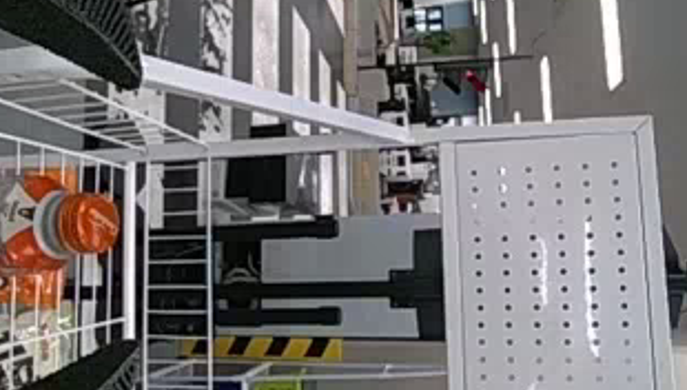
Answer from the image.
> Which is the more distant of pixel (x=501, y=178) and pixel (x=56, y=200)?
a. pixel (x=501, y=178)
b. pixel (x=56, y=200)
a. pixel (x=501, y=178)
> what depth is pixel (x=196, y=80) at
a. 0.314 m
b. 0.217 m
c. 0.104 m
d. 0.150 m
a. 0.314 m
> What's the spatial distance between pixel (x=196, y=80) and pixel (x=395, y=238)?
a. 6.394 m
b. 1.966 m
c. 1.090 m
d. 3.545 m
b. 1.966 m
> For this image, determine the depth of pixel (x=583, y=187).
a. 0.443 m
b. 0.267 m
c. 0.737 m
a. 0.443 m
